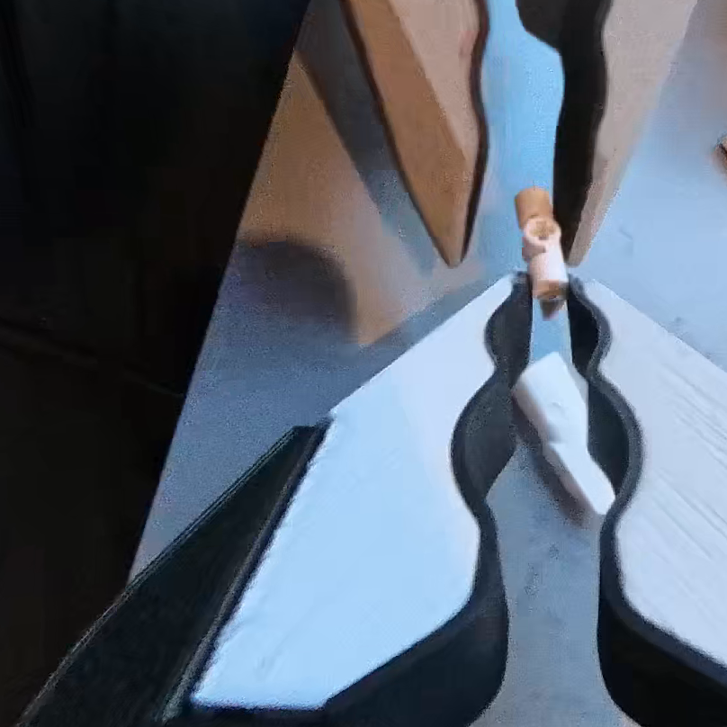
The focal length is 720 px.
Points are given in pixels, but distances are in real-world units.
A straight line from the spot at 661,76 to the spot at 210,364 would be 10.5 centimeters long.
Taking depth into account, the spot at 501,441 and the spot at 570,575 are 6.9 centimeters apart.
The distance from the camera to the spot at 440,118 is 12.4 centimeters.
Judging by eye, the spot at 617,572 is 7.1 centimeters from the camera.
